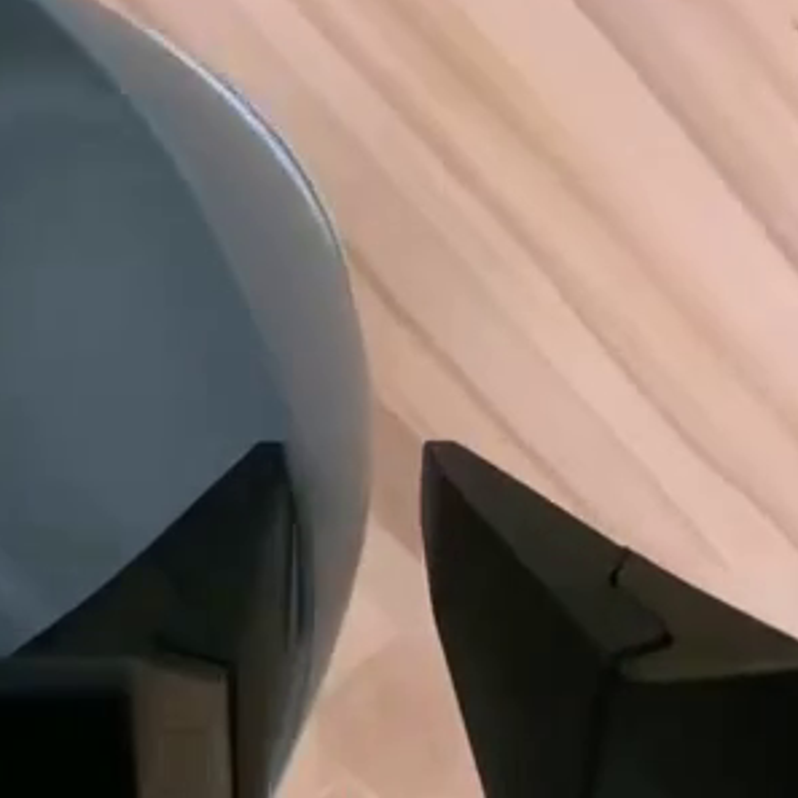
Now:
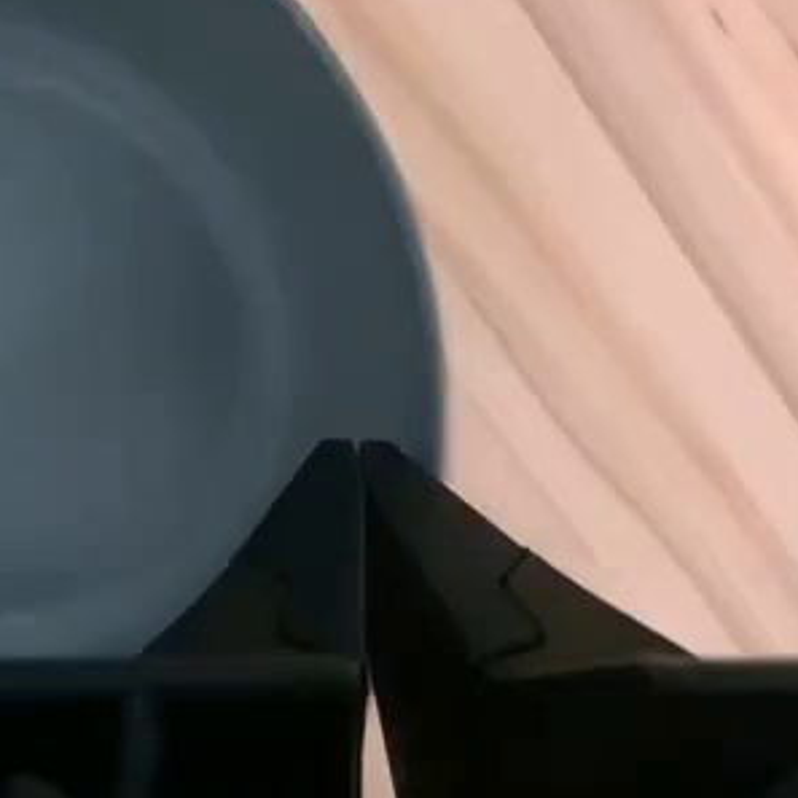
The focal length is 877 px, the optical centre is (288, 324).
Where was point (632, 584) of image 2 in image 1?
[753, 575]
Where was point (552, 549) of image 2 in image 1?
[671, 545]
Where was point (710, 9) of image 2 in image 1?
[793, 20]
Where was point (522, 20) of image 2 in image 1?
[607, 50]
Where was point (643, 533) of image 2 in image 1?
[760, 526]
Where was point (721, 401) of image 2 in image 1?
out of view
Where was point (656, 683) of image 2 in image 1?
on the gripper
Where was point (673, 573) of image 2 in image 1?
[793, 563]
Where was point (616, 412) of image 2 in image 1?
[725, 412]
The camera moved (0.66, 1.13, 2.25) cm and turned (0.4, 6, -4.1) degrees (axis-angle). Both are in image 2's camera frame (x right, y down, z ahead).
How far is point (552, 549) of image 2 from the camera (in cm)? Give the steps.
Same point in image 1: (671, 545)
Lens distortion: small
Without the rotation = (671, 545) rotated by (-0.4, -6, 4.1) degrees = (551, 566)
Disparity in y = 566 - 549 = 17 px
Pixels from centre = 566 - 324 = 242 px
Depth = (focal length × move down - pixels from centre × move ahead) / disparity = (877 × 1.13 - 242 × 2.25) / 17 = (991.01 - 544.5) / 17 = 446.51 / 17 = 26.3 cm
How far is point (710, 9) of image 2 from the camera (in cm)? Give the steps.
Same point in image 1: (793, 20)
Lens distortion: small
Without the rotation = (793, 20) rotated by (-0.4, -6, 4.1) degrees = (695, 74)
Disparity in y = 74 - 9 = 65 px
Pixels from centre = 74 - 324 = -250 px
Depth = (focal length × move down - pixels from centre × move ahead) / disparity = (877 × 1.13 - (-250) × 2.25) / 65 = (991.01 - (-562.5)) / 65 = 1553.51 / 65 = 23.9 cm
